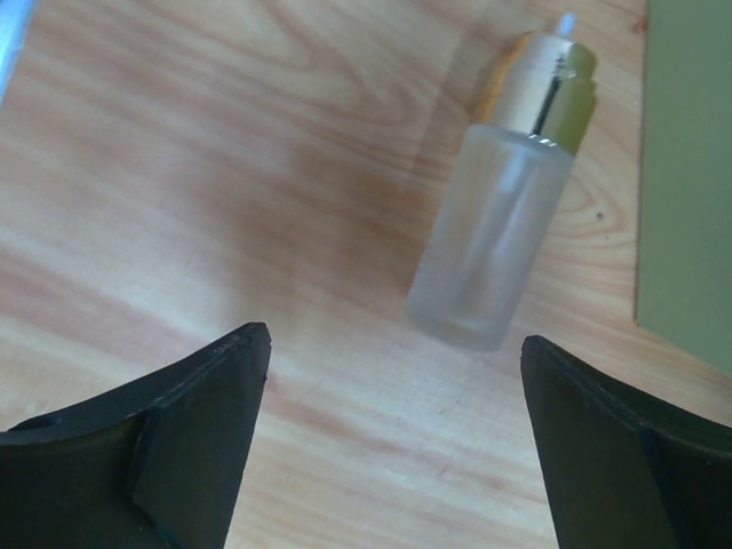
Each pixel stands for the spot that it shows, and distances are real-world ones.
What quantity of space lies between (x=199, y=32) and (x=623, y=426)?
161 millimetres

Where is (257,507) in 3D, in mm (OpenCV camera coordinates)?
(-44, 95, 203)

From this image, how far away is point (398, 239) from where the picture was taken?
0.182 meters

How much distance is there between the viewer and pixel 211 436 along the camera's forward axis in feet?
0.352

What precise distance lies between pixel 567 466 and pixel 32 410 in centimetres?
18.0

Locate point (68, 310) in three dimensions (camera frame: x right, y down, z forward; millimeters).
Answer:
(-103, 13, 177)

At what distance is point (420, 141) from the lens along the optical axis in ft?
0.571

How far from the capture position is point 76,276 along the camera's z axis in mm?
175

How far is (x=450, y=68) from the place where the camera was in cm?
16.9

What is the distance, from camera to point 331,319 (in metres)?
0.187

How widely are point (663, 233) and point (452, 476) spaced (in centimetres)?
13.1

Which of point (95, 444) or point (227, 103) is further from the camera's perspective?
point (227, 103)

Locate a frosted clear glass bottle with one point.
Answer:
[495,235]

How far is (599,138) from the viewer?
18.0 centimetres

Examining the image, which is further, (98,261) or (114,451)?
(98,261)

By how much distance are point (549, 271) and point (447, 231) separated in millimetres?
56

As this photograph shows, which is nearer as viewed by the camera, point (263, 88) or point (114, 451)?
point (114, 451)

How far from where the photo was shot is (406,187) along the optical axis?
178 millimetres
